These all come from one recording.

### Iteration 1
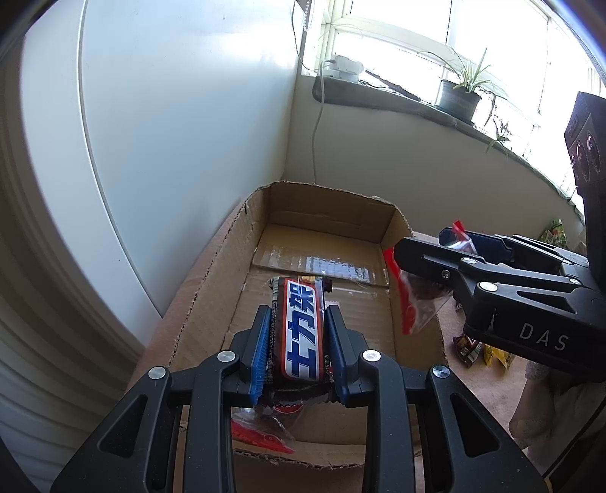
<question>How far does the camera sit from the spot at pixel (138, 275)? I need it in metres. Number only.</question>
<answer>0.157</answer>
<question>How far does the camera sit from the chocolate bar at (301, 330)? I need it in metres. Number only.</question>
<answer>0.103</answer>
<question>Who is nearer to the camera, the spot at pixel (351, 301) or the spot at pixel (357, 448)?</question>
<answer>spot at pixel (357, 448)</answer>

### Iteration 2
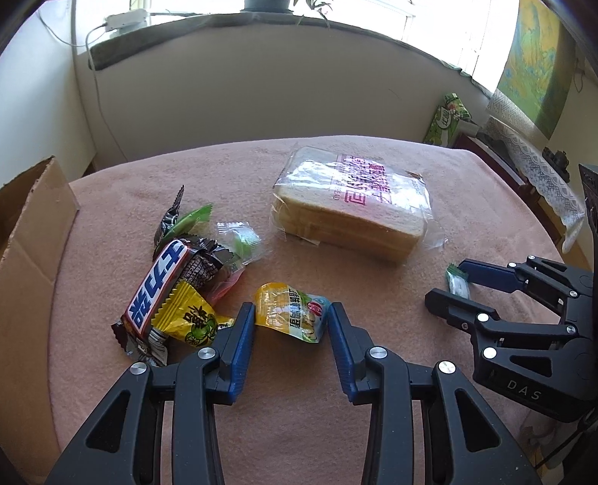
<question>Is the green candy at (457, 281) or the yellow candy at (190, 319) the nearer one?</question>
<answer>yellow candy</answer>

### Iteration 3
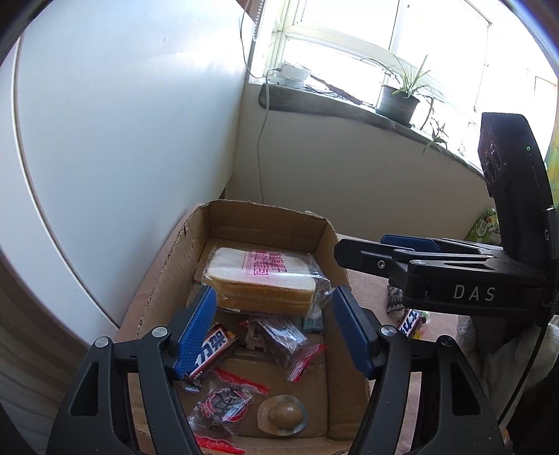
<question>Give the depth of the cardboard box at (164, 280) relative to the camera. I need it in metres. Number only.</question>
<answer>0.173</answer>
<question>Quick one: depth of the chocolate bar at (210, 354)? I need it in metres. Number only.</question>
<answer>0.157</answer>
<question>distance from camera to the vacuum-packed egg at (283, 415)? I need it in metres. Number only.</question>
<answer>0.131</answer>
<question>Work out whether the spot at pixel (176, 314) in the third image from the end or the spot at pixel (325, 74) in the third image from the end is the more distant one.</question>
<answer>spot at pixel (325, 74) in the third image from the end</answer>

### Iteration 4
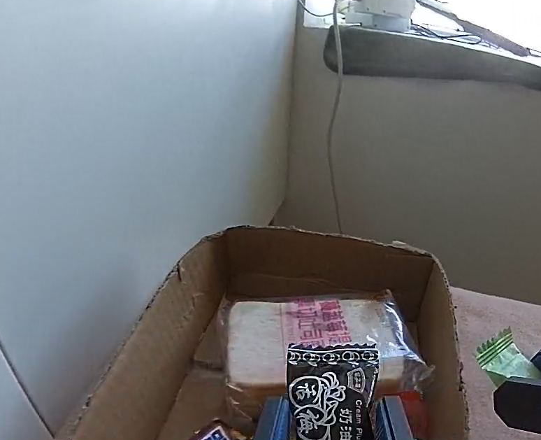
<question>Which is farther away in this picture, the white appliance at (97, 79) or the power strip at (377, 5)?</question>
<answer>power strip</answer>
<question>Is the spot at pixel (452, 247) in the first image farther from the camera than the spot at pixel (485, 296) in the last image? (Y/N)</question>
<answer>N</answer>
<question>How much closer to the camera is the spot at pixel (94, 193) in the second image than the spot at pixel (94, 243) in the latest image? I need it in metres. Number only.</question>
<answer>0.109</answer>
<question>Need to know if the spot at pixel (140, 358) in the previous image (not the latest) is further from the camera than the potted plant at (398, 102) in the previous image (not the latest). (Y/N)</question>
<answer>N</answer>
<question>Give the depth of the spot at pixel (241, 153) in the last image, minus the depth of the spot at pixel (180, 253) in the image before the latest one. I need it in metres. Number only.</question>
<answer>0.330</answer>
